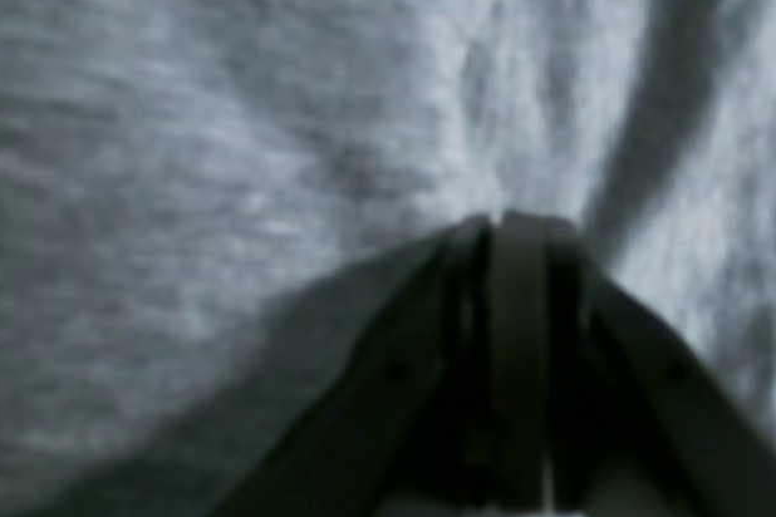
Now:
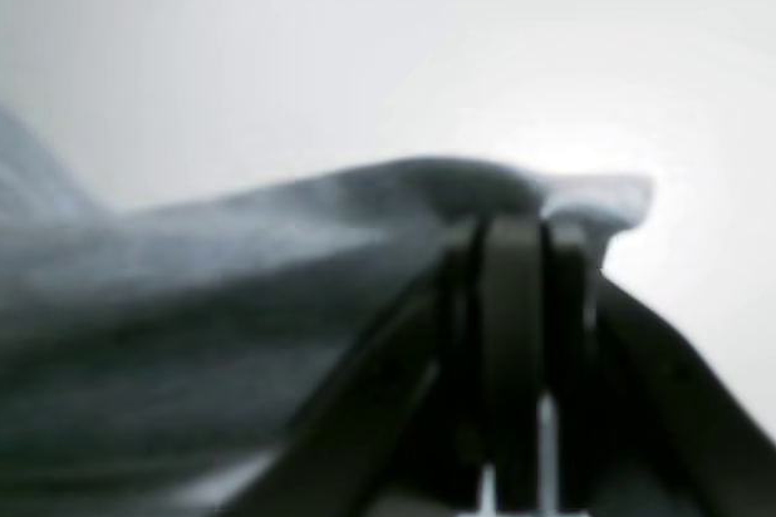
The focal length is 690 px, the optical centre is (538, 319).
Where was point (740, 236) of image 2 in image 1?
out of view
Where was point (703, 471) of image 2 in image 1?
on the gripper
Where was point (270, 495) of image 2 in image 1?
on the gripper
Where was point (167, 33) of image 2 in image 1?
out of view
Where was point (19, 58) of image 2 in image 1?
out of view
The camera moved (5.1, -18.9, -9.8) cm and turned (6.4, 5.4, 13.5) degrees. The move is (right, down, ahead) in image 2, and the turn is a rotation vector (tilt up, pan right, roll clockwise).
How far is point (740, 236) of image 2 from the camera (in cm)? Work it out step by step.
In image 1: out of view, so can't triangulate
Depth ≈ 32.4 cm
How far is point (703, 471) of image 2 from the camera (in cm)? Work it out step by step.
In image 1: it moves with the camera, so can't triangulate
Depth ≈ 6.8 cm
